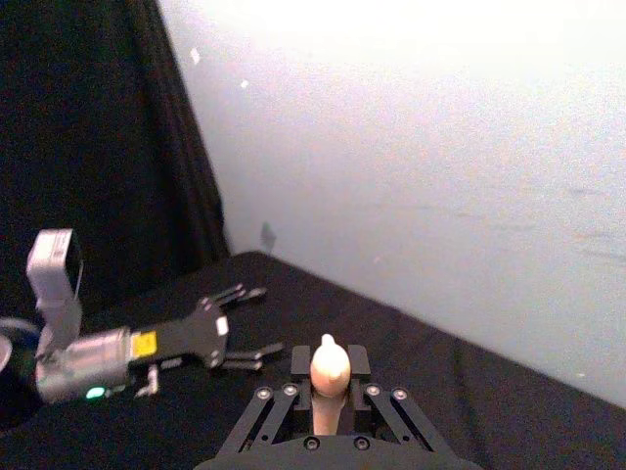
**Question:** What's the camera's distance to pixel [190, 228]?
**Answer:** 98.6 cm

**Question:** Which of these two is further from the camera: pixel [464, 349], pixel [449, 56]?
**Answer:** pixel [464, 349]

**Question:** How far off is pixel [449, 56] from pixel [464, 349]?
**Answer:** 34.8 cm

**Question:** am i right that pixel [400, 193] is further from camera than pixel [558, 376]
**Answer:** yes

